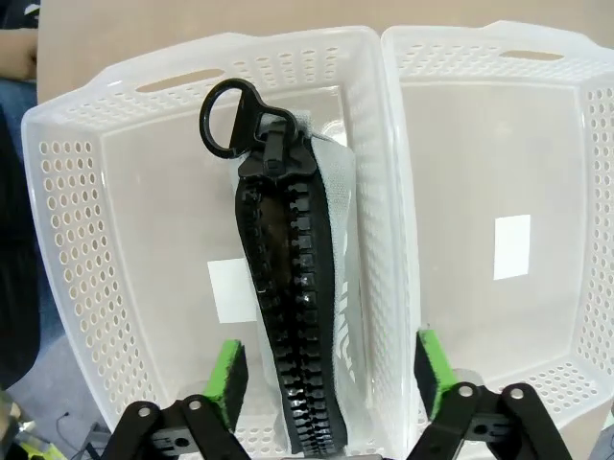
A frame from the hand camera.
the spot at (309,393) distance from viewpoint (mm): 156
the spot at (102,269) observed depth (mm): 218
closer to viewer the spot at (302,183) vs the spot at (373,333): spot at (302,183)
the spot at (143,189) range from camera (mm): 230
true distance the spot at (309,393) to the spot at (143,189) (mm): 178
